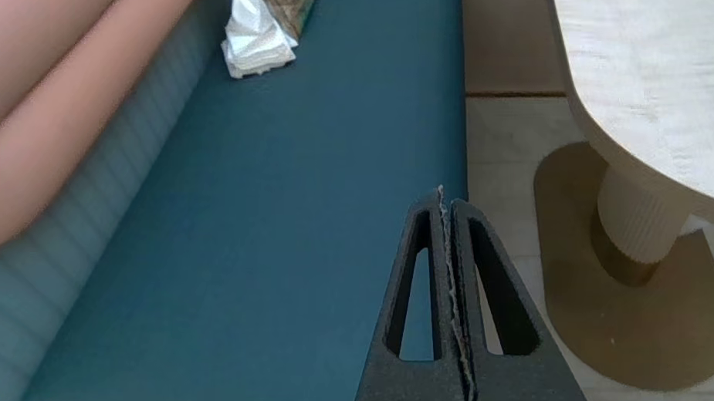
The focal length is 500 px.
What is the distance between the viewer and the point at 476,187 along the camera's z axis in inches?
54.19

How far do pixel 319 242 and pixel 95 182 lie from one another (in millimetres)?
351

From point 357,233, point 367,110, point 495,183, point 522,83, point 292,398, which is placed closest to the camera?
point 292,398

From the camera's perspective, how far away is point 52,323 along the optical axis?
27.50 inches

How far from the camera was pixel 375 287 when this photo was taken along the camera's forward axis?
653 mm

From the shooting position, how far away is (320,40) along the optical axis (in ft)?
3.639

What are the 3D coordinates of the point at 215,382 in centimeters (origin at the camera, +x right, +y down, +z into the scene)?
(-16.9, 21.9, 60.7)

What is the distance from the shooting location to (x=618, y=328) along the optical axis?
1.003 m

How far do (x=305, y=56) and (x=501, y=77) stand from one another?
0.811 m

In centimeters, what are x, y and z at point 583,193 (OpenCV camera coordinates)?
(58.5, -1.8, 125.7)

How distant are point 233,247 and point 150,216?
0.540 feet

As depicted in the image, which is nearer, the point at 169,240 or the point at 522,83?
the point at 169,240

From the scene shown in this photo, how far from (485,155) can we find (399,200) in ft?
2.567

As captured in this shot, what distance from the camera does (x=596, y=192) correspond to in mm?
1250

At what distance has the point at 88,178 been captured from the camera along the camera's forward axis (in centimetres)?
76.6

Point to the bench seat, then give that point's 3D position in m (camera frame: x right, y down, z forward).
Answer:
[272, 254], at (-0.118, 0.076, 0.721)

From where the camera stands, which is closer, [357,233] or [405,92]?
[357,233]

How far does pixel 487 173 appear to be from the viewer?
55.39 inches
